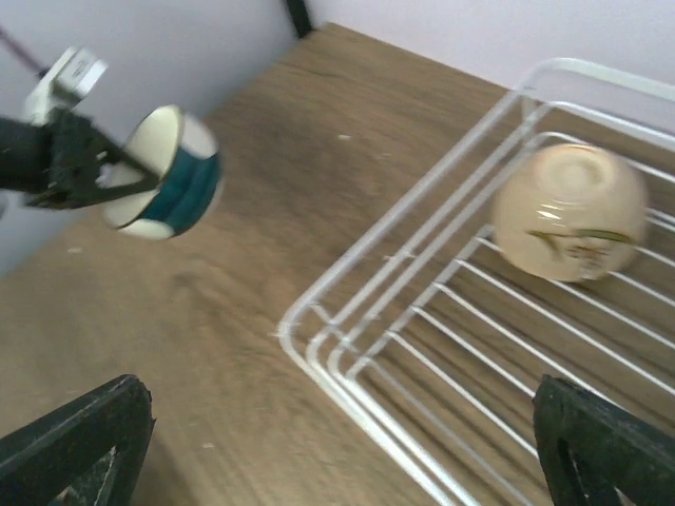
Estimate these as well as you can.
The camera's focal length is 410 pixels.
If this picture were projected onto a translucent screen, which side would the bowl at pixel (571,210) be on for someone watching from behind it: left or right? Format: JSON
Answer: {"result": "left"}
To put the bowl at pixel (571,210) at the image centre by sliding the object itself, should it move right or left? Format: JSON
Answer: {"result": "left"}
